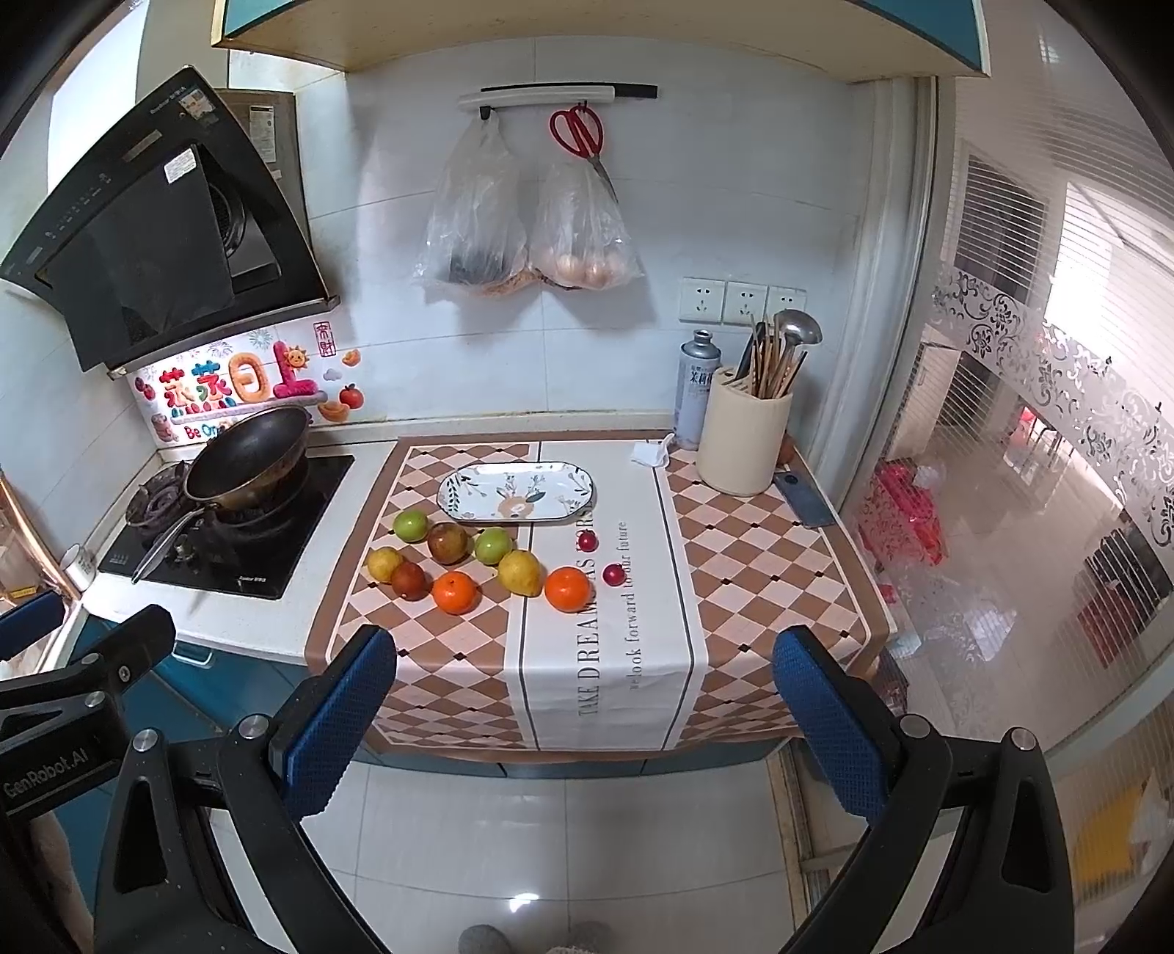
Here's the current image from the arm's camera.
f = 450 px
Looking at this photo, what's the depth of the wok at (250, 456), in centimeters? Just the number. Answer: 81
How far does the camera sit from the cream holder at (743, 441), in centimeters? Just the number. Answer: 76
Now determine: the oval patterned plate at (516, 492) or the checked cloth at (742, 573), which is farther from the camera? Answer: oval patterned plate
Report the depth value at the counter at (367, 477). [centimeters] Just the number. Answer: 88
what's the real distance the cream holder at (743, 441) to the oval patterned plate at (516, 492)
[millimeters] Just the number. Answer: 420
